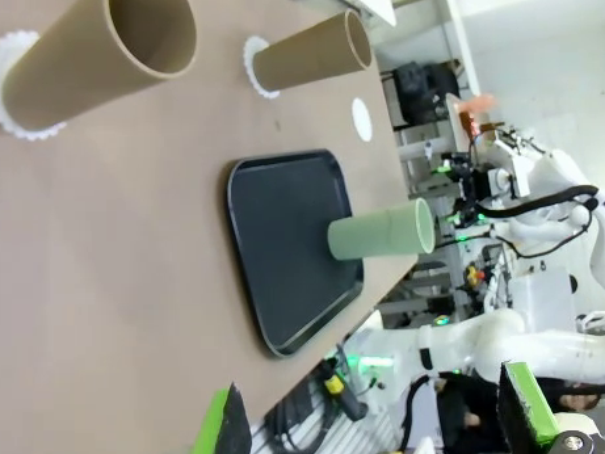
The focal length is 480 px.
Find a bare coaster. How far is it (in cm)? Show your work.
Position in the image: (362, 118)
Edges: (356, 97), (367, 140)
Size in pixels = sqrt((367 - 356)**2 + (140 - 97)**2) = 44 px
True size ~ 9.7 cm
Depth = focal length * true size / size in pixels = 480 * 9.7 / 44 = 105.8 cm
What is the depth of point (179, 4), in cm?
30.0
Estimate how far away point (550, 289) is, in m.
2.508
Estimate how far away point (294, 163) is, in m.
0.725
